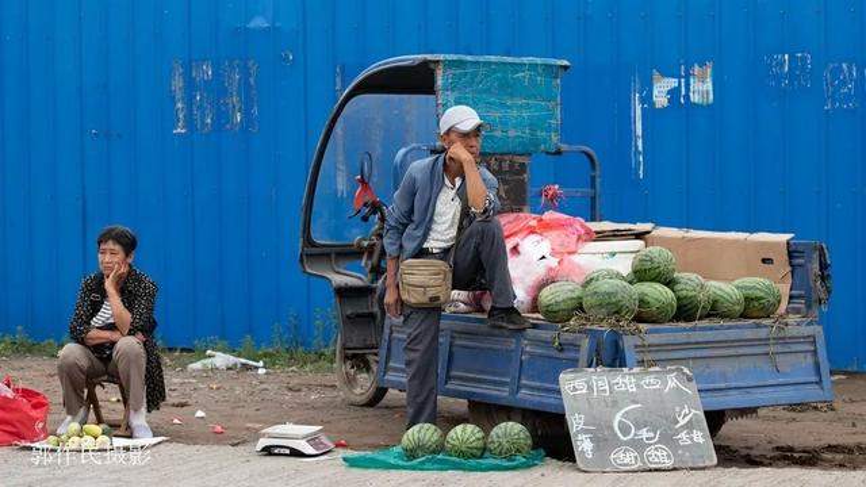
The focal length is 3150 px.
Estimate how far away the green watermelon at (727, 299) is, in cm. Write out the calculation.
Edges: (709, 298), (744, 298)
True size ≈ 17.4 cm
Size in pixels = 744 - 709 = 35 px
Distance = focal length * true size / size in pixels = 3150 * 17.4 / 35 = 1566.0 cm
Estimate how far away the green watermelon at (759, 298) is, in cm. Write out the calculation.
Edges: (735, 288), (779, 288)
True size ≈ 22.5 cm
Size in pixels = 779 - 735 = 44 px
Distance = focal length * true size / size in pixels = 3150 * 22.5 / 44 = 1610.8 cm
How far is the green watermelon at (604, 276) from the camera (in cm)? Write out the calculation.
Edges: (582, 284), (625, 276)
True size ≈ 22.1 cm
Size in pixels = sqrt((625 - 582)^2 + (284 - 276)^2) = 44 px
Distance = focal length * true size / size in pixels = 3150 * 22.1 / 44 = 1582.2 cm
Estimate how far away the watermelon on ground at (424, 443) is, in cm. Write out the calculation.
Edges: (400, 441), (444, 441)
True size ≈ 20.7 cm
Size in pixels = 444 - 400 = 44 px
Distance = focal length * true size / size in pixels = 3150 * 20.7 / 44 = 1481.9 cm
